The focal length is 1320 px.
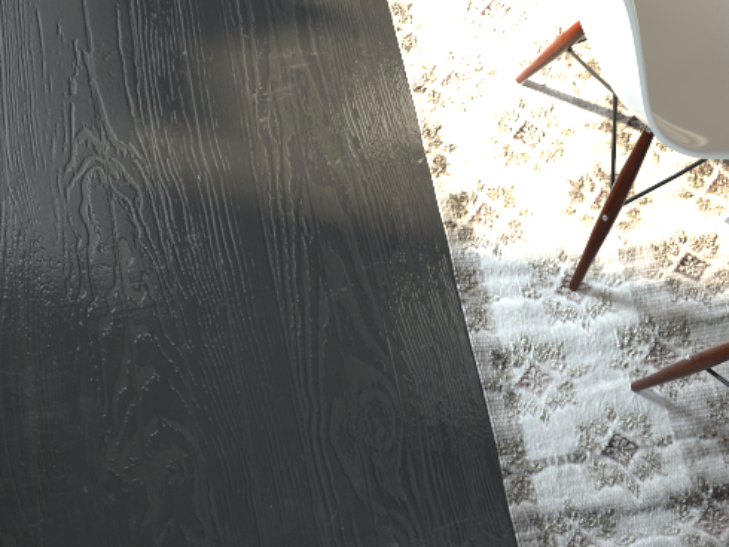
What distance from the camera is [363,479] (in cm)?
192

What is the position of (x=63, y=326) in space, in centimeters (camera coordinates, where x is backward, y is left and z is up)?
(-202, 45, -8)

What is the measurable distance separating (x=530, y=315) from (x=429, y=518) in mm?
351

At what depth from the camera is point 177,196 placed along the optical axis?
211cm

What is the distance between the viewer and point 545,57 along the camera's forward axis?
6.82ft

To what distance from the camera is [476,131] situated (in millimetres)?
2160

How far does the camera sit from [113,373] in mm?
1984

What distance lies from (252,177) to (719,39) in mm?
771

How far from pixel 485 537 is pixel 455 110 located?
2.34ft

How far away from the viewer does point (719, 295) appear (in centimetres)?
203

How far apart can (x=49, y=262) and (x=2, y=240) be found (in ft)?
0.27

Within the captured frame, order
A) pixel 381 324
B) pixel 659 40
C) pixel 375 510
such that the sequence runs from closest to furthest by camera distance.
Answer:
1. pixel 659 40
2. pixel 375 510
3. pixel 381 324

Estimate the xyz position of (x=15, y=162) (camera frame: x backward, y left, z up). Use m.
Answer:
(-2.13, 0.55, 0.18)

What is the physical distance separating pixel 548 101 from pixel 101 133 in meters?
0.73

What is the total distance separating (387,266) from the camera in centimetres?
206

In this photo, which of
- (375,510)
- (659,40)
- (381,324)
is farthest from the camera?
(381,324)

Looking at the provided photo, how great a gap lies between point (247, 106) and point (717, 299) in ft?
2.69

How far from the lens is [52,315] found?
6.64ft

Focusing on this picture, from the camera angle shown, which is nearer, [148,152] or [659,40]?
[659,40]

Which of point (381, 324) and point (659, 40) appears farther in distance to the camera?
point (381, 324)

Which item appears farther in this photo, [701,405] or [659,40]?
[701,405]

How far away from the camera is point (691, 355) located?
1811 mm

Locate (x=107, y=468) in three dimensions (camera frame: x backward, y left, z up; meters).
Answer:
(-1.92, 0.36, -0.28)
